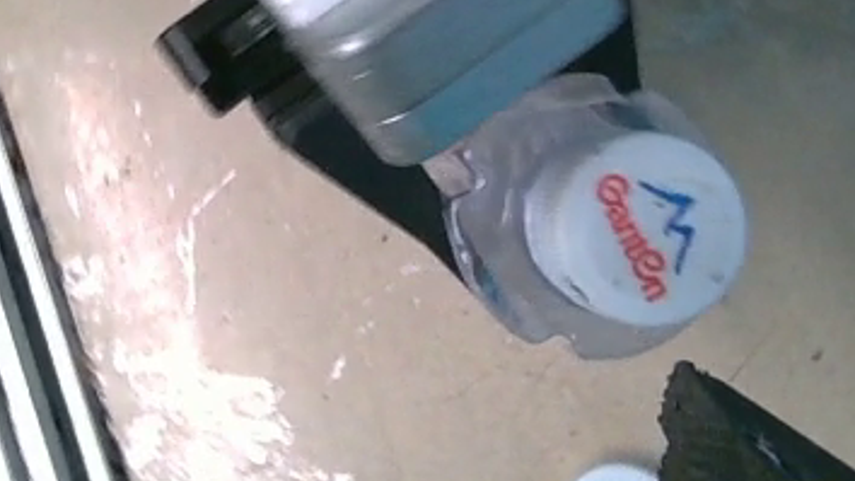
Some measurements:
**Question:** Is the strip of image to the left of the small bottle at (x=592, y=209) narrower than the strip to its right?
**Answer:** no

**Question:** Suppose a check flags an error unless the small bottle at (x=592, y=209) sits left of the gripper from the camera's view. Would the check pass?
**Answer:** no

